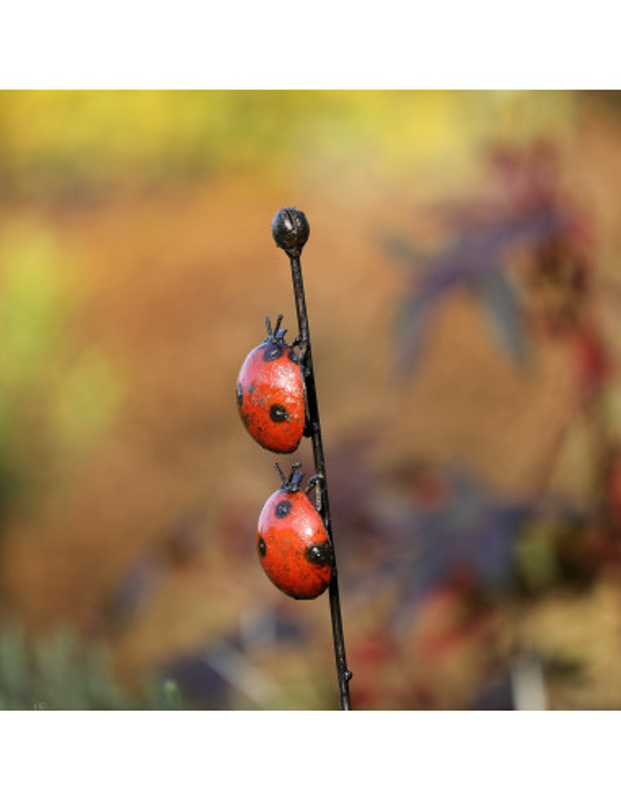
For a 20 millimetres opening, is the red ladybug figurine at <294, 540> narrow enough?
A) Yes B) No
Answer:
B
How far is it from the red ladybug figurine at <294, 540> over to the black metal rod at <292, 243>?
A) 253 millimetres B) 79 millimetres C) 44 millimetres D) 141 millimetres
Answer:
D
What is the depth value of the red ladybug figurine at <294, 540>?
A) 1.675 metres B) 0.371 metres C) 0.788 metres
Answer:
C
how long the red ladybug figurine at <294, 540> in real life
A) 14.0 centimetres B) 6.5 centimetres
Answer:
B
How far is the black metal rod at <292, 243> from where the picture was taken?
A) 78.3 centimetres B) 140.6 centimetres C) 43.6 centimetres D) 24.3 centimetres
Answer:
A
